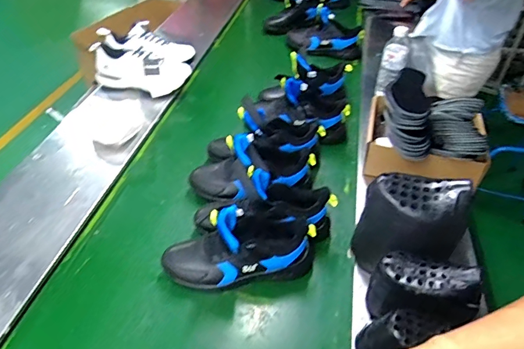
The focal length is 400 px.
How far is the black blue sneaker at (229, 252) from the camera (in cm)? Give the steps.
Opposite edges: (160, 258), (316, 234)
True size across the line of sight: about 29.9 cm
Size in pixels = sqrt((316 - 160)^2 + (258 - 234)^2) = 158 px
Distance = focal length * true size / size in pixels = 400 * 29.9 / 158 = 75.7 cm
